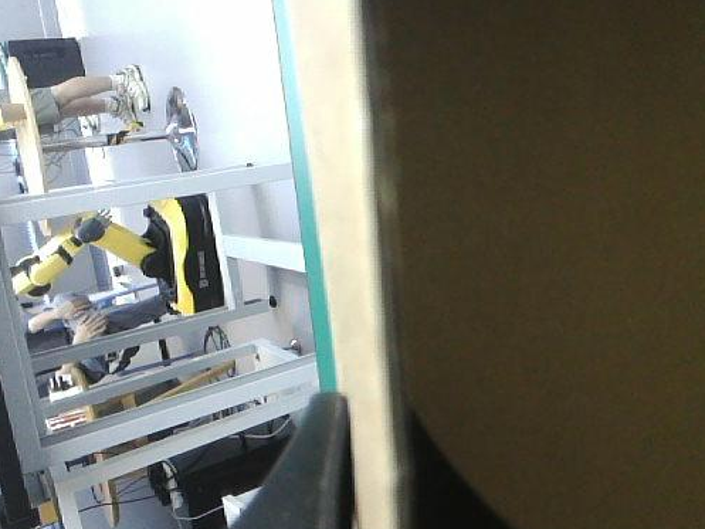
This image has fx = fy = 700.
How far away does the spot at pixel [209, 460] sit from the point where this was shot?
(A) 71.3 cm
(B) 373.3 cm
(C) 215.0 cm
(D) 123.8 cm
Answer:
C
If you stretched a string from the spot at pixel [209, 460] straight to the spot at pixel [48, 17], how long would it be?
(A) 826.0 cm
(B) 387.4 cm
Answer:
B
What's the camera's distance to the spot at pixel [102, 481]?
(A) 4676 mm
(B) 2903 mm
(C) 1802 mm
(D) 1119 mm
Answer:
C
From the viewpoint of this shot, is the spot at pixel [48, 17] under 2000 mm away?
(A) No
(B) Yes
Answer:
A
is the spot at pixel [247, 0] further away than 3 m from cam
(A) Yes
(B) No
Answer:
B
